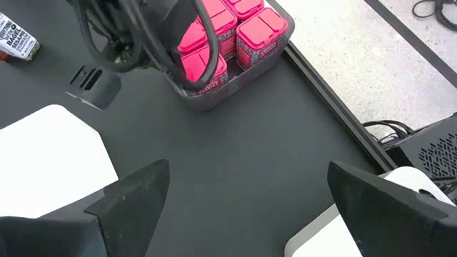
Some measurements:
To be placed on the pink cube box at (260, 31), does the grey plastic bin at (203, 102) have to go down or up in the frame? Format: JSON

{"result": "up"}

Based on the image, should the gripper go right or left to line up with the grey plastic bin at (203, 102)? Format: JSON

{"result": "left"}

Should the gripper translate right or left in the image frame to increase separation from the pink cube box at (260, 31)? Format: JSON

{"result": "left"}

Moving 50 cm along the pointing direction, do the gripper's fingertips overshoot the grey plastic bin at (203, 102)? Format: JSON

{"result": true}

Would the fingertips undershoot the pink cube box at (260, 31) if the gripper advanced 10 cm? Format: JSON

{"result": true}

